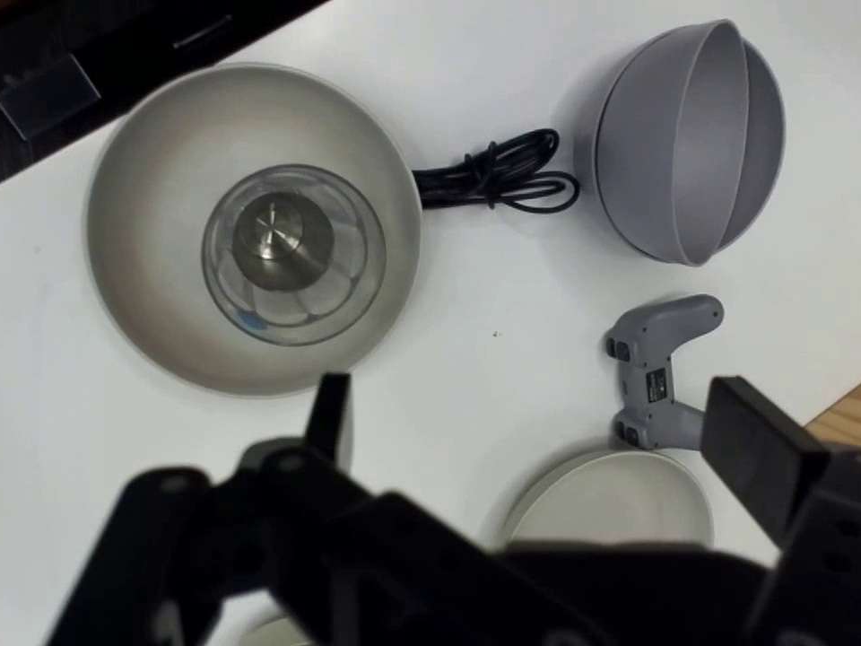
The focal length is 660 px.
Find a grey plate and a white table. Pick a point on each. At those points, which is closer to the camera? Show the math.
Grey plate: pixel (145, 232), depth ≈ 44.9 cm
White table: pixel (450, 304), depth ≈ 54.2 cm
Depths: 44.9 < 54.2
Answer: grey plate
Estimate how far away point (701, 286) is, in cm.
61.6
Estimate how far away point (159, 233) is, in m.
0.455
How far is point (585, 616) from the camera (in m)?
0.076
